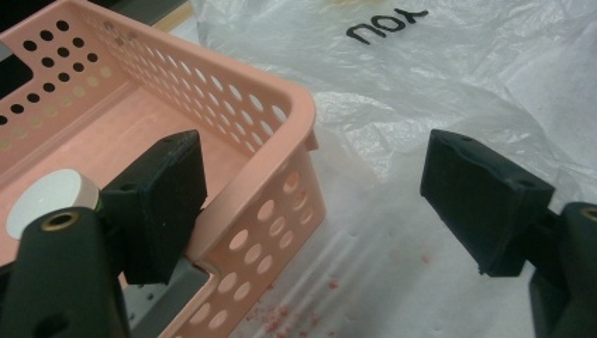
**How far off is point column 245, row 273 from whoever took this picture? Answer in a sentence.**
It's roughly 130 millimetres from the lens.

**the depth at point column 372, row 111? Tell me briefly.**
Close to 205 millimetres.

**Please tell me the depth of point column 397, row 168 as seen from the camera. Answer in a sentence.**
Point column 397, row 168 sits about 176 millimetres away.

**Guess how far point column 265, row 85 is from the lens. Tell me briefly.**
Somewhere near 117 millimetres.

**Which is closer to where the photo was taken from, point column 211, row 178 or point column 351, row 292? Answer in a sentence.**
Point column 351, row 292 is nearer the lens.

